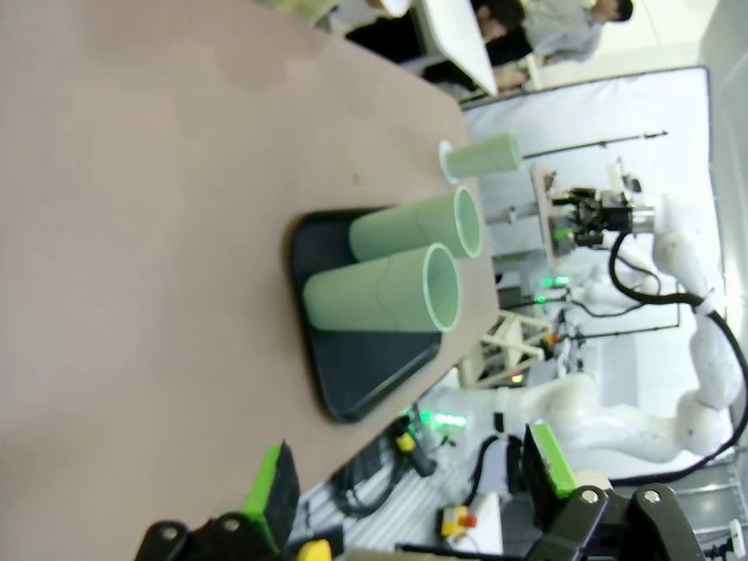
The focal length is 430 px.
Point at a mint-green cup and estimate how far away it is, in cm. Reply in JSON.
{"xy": [409, 291], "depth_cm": 38.8}
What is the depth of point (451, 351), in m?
0.81
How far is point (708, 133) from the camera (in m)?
2.28
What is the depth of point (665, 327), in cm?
246.4
